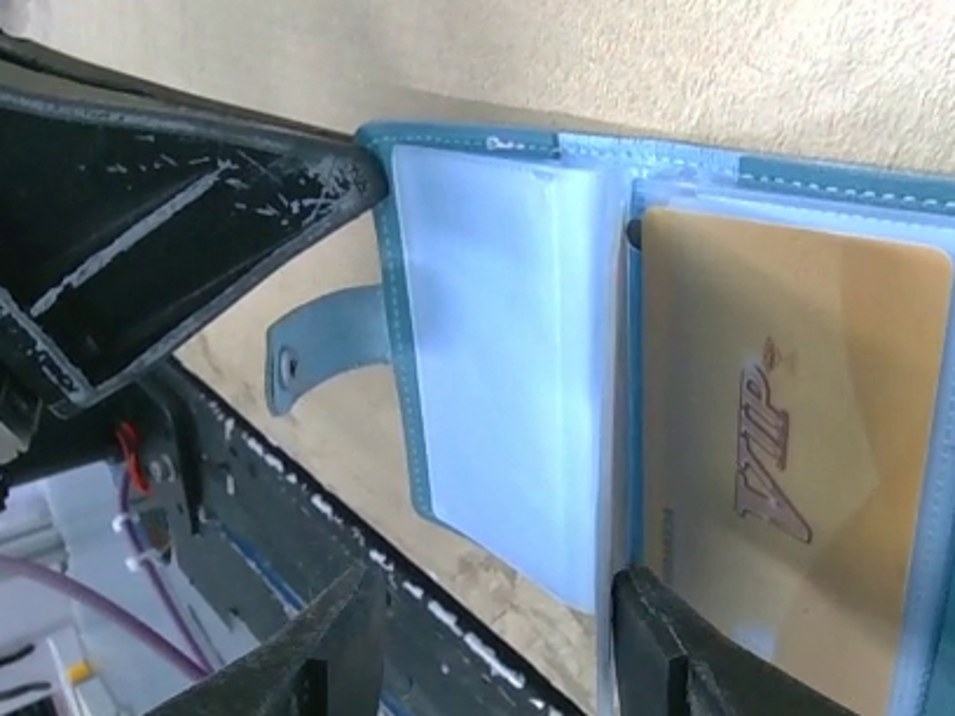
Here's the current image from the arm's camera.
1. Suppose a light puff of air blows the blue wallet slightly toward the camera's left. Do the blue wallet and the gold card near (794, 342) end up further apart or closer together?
further apart
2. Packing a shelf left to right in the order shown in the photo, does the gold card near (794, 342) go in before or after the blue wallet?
after
